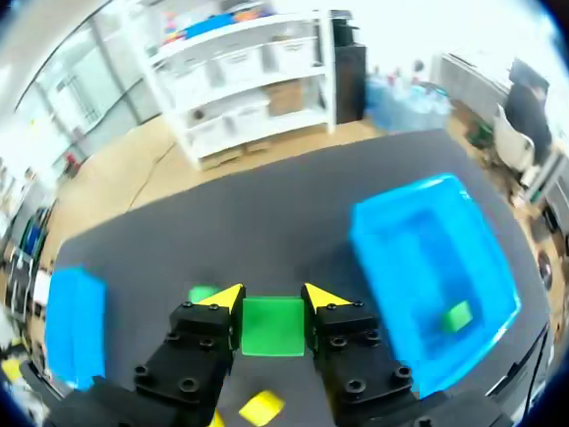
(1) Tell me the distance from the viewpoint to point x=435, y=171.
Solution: I'd say 31.0 cm.
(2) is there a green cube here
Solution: yes
